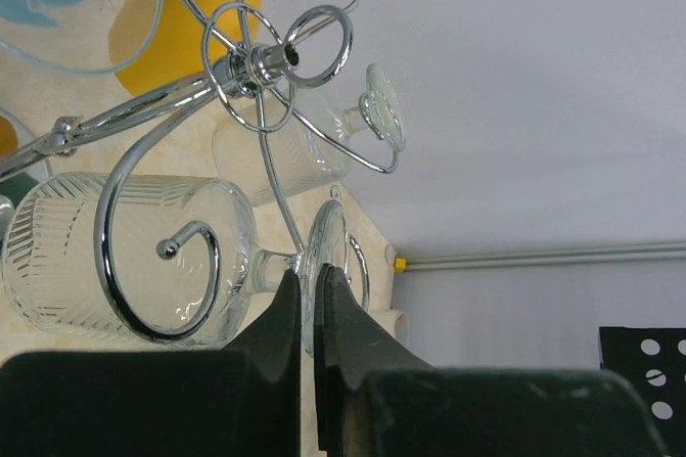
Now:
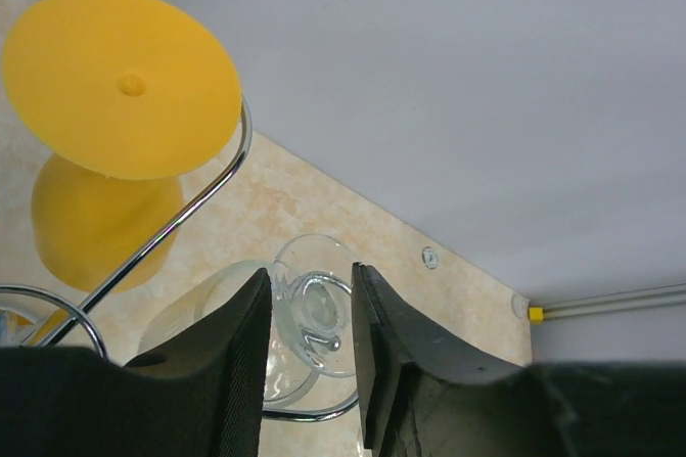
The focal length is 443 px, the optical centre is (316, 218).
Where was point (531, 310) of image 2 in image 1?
[397, 260]
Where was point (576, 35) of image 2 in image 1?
[497, 29]
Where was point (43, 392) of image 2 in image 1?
on the gripper
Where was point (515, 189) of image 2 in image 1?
[418, 147]
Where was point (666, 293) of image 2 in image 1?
[494, 258]
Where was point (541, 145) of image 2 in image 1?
[448, 113]
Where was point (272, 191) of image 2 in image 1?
hidden
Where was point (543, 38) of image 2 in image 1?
[476, 25]
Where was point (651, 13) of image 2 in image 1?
[545, 29]
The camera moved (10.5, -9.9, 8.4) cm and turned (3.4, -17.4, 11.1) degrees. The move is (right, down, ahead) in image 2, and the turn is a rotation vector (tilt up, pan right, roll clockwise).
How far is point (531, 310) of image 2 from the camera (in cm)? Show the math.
In image 1: (397, 260)
Lens distortion: small
With the camera's turn undone = (397, 260) rotated by (-3.4, 17.4, -11.1) degrees = (560, 261)
Parallax in y = 261 - 310 = -49 px
Pixels from centre = 261 - 218 = 43 px
Depth = (focal length · move down - pixels from centre · move ahead) / parallax = (443 · (-9.9) - 43 · 8.4) / (-49) = (-4385.7 - 361.2) / (-49) = -4746.9 / (-49) = 96.9 cm
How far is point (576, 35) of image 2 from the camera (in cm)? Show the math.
In image 1: (497, 29)
Lens distortion: small
With the camera's turn undone = (497, 29) rotated by (-3.4, 17.4, -11.1) degrees = (625, -21)
Parallax in y = -21 - 35 = -56 px
Pixels from centre = -21 - 218 = -239 px
Depth = (focal length · move down - pixels from centre · move ahead) / parallax = (443 · (-9.9) - (-239) · 8.4) / (-56) = (-4385.7 - (-2007.6)) / (-56) = -2378.1 / (-56) = 42.5 cm
